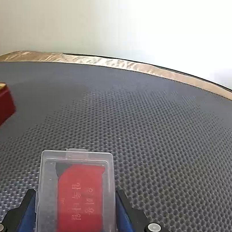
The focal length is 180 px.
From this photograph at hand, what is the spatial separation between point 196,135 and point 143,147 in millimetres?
78

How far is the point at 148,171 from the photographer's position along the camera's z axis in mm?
168

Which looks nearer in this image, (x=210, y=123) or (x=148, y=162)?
(x=148, y=162)

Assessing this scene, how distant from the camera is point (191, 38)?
1.234 feet

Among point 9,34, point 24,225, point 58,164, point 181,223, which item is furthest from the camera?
point 9,34

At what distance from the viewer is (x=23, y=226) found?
6.3cm

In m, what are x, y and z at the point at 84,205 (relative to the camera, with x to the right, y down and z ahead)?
(-0.016, 0.049, 0.089)

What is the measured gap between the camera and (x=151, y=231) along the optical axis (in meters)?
0.068

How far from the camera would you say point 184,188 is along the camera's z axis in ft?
0.496

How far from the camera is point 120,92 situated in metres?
0.304

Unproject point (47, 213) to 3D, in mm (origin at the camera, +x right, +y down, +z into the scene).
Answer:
(-37, 55, 83)

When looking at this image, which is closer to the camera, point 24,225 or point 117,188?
point 24,225

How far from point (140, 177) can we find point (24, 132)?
0.161 meters

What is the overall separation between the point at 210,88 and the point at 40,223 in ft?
1.278

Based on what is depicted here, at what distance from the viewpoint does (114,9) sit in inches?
16.10

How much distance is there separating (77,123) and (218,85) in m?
0.347

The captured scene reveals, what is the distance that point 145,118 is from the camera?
0.242m
